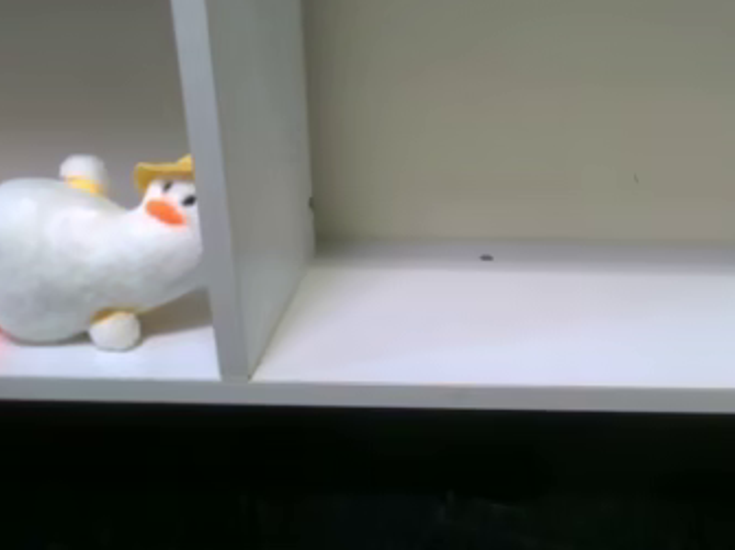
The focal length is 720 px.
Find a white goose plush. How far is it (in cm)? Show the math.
Pixel: (77, 259)
Edge pixels: (28, 341), (31, 181)
Span in the image = sqrt((31 - 28)^2 + (341 - 181)^2) = 160 px
True span ≈ 7.3 cm
Depth = focal length * true span / span in the image = 720 * 7.3 / 160 = 32.9 cm
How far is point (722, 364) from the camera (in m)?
0.334
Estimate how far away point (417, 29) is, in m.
0.418
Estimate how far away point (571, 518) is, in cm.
37.3
